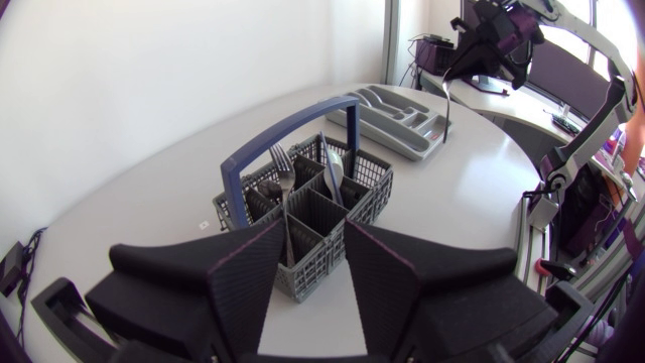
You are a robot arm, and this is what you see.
Seen from the camera, the basket near column 302, row 198 lies at a depth of 0.295 metres.
Depth comparison of pixel column 190, row 175 and pixel column 480, row 69: the farther is pixel column 190, row 175.
Straight-line distance, pixel column 260, row 295 to the basket near column 302, row 198: 0.218 metres.
The estimated depth of pixel column 197, row 43 from the camera is 0.560 metres.
Between pixel column 260, row 295 and pixel column 395, row 162, the greater distance from the camera belongs to pixel column 395, row 162.
Comparing pixel column 315, row 279 and pixel column 490, row 205, the more distant object is pixel column 490, row 205.
